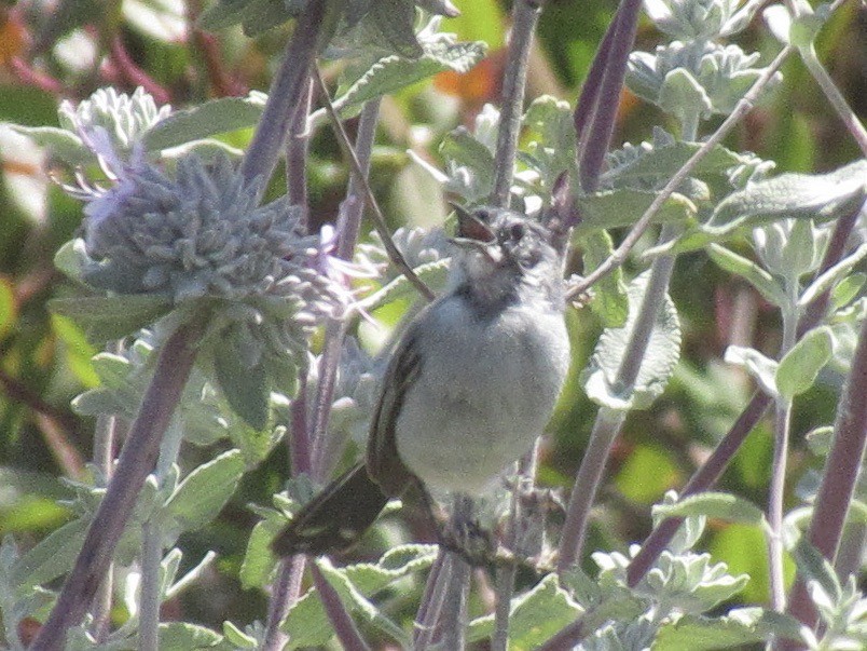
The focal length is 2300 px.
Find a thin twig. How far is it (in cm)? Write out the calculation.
Position in the image: (370, 197)
Edges: (314, 69), (426, 298)
Span in pixels = √((426 − 314)² + (298 − 69)²) = 255 px
True span ≈ 5.5 cm
Distance = focal length × true span / span in pixels = 2300 × 5.5 / 255 = 49.6 cm
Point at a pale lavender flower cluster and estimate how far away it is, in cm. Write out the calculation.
Position in the image: (196, 236)
Edges: (86, 221), (315, 254)
Span in pixels = √((315 − 86)² + (254 − 221)²) = 231 px
True span ≈ 4.7 cm
Distance = focal length × true span / span in pixels = 2300 × 4.7 / 231 = 46.8 cm
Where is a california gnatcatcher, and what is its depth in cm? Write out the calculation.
Position in the image: (457, 383)
Edges: (325, 552), (548, 234)
Span in pixels = √((548 − 325)² + (552 − 234)²) = 388 px
True span ≈ 10.1 cm
Distance = focal length × true span / span in pixels = 2300 × 10.1 / 388 = 59.9 cm
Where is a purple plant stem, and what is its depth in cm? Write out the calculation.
Position in the image: (343, 253)
Edges: (314, 476), (369, 104)
Span in pixels = √((369 − 314)² + (476 − 104)²) = 376 px
True span ≈ 9.1 cm
Distance = focal length × true span / span in pixels = 2300 × 9.1 / 376 = 55.7 cm
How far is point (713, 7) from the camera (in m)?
0.56
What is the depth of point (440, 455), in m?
0.60
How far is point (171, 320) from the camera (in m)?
0.46
